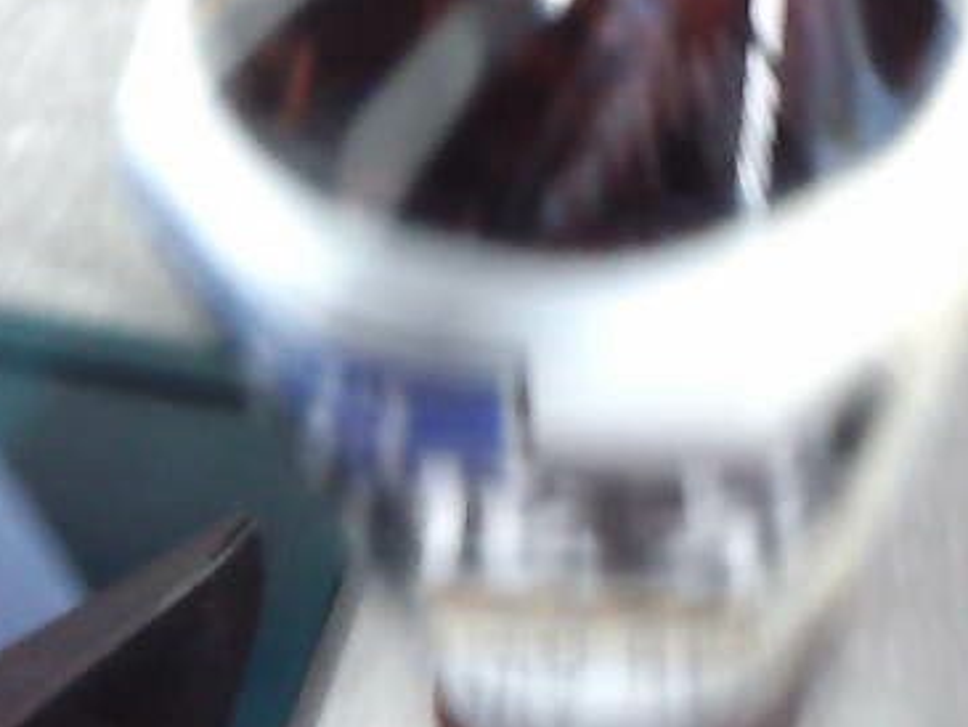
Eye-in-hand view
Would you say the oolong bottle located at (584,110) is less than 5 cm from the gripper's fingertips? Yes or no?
no
